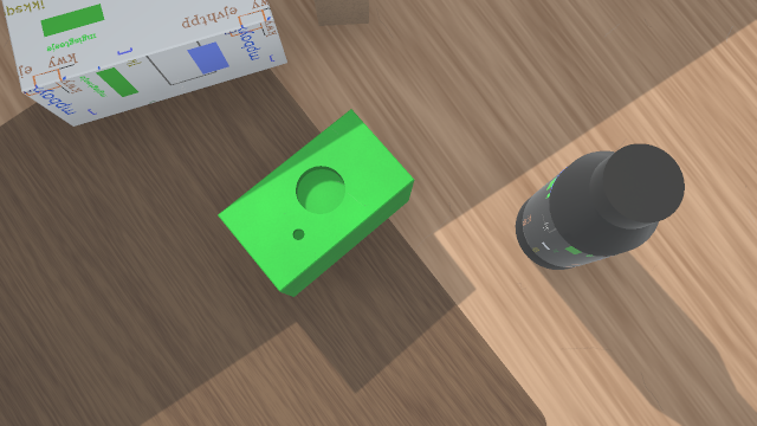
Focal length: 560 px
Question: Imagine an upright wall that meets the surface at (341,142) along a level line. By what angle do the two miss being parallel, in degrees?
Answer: 90°.

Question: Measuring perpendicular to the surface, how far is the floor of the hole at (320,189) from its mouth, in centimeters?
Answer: 0.6 centimetres.

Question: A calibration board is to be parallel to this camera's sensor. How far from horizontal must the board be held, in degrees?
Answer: 11°.

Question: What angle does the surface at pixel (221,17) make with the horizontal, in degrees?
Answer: 0°.

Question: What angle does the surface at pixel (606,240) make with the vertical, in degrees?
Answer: 24°.

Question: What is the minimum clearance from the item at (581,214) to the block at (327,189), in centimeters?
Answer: 5.9 centimetres.

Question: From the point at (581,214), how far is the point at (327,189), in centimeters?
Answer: 11.4 centimetres.

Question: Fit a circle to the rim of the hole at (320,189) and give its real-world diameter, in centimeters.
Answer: 2.3 centimetres.

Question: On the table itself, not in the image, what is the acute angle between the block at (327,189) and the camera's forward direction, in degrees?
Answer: 47°.

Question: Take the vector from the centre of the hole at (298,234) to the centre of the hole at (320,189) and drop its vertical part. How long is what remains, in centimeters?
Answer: 2.3 centimetres.

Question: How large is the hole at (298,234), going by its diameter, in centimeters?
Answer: 0.5 centimetres.

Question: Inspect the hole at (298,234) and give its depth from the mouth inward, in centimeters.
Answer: 0.4 centimetres.

